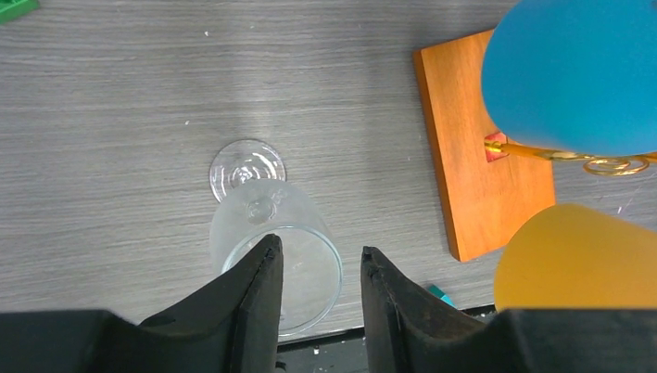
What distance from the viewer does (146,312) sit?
35.7cm

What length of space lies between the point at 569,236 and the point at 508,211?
22.1 cm

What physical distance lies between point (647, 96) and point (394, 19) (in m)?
0.255

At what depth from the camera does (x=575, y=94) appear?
0.155 m

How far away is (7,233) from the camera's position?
12.50 inches

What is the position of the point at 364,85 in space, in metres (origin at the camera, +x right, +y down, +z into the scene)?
(0.033, -0.091, 0.365)

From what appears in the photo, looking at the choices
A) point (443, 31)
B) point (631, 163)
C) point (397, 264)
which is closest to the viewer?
point (631, 163)

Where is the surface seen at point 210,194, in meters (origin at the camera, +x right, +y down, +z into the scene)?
(-0.103, 0.007, 0.352)

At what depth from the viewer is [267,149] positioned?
35.5 centimetres

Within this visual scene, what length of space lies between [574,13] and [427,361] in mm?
161

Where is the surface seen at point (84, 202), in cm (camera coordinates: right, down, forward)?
(-20.0, 1.3, 32.7)

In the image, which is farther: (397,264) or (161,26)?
(397,264)

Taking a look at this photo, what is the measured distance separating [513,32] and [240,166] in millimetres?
240

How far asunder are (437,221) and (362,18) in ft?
0.687

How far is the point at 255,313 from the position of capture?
83 mm

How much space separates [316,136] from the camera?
36.4cm

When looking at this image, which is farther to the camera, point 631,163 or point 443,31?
point 443,31

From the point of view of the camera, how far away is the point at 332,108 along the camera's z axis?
1.189ft

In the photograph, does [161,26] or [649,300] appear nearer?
[649,300]

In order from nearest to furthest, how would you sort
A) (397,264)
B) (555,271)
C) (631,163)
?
1. (555,271)
2. (631,163)
3. (397,264)

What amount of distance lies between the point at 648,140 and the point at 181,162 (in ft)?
1.019

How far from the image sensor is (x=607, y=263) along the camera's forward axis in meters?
0.175

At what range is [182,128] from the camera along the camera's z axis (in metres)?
0.334
